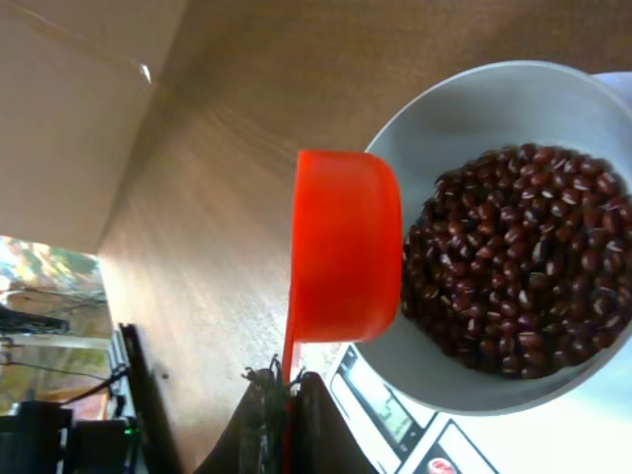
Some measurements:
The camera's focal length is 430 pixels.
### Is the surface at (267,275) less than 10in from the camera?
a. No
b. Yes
a. No

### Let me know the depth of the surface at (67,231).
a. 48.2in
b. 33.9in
b. 33.9in

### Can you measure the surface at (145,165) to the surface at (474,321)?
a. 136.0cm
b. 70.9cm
b. 70.9cm

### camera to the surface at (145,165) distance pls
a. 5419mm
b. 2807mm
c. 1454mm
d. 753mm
d. 753mm

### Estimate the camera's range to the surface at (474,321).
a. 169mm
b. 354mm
a. 169mm

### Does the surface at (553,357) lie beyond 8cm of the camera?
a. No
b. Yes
b. Yes

